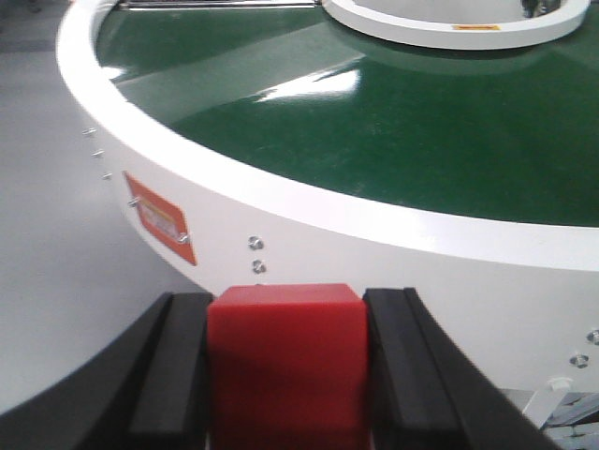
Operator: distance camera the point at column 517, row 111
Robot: 27.5 inches
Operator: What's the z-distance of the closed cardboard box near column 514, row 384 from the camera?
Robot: I don't see any closed cardboard box in this image.
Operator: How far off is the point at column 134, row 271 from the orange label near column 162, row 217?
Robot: 39.7 inches
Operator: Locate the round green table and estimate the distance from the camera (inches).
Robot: column 420, row 121, 27.1 inches
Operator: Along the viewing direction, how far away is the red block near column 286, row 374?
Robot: 3.8 inches
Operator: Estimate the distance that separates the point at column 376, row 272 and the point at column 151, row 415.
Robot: 16.6 inches
